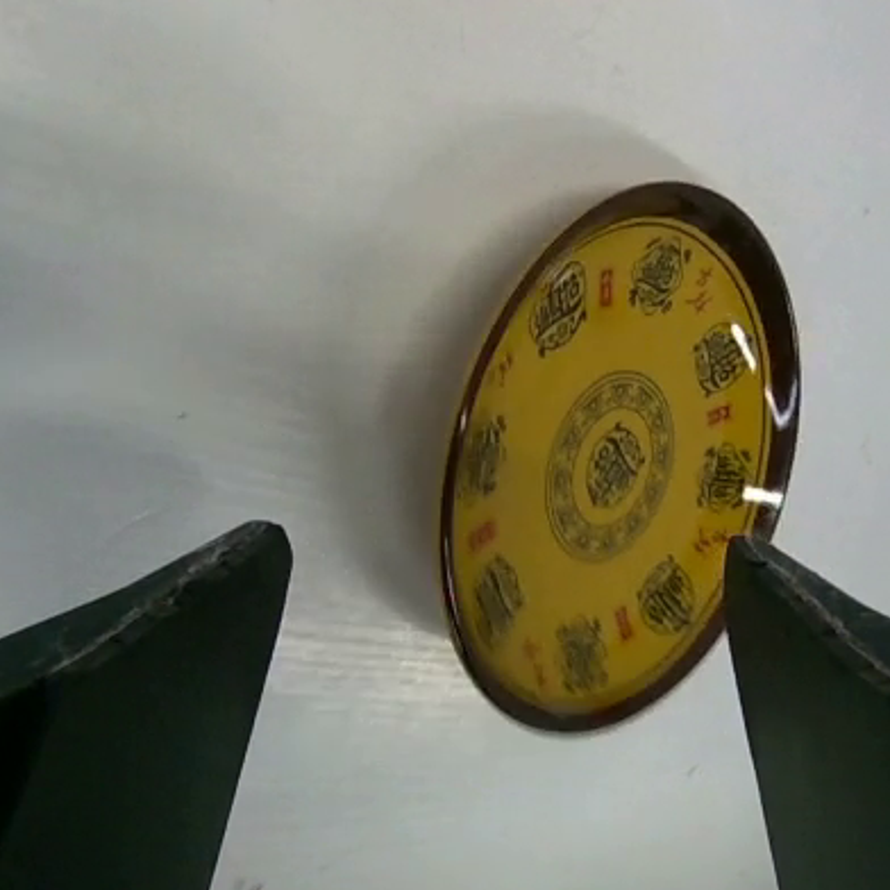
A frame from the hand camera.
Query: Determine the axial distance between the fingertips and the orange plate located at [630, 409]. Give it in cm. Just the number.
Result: 9.4
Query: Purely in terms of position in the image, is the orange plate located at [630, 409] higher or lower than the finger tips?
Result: higher
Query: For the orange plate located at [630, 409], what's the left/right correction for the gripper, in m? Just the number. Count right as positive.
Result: 0.033
